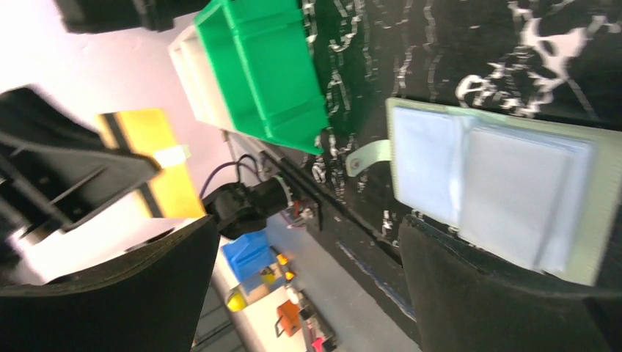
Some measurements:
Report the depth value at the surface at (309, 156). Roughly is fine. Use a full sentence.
Judging by eye, the surface at (309, 156) is 46 cm from the camera.
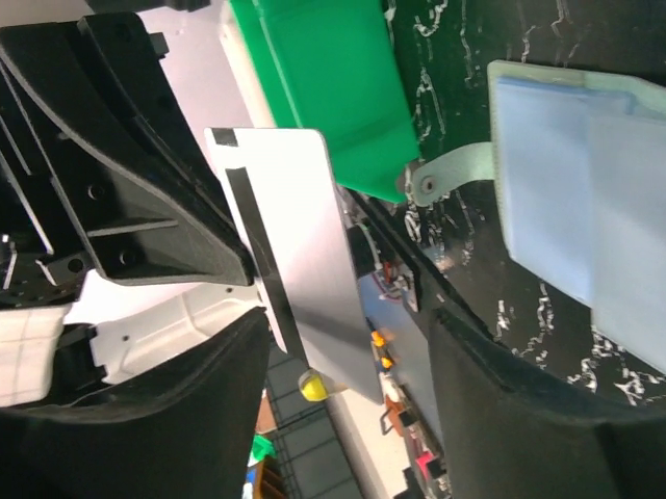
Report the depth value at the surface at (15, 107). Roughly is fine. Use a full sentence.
Judging by eye, the surface at (15, 107) is 17 cm from the camera.
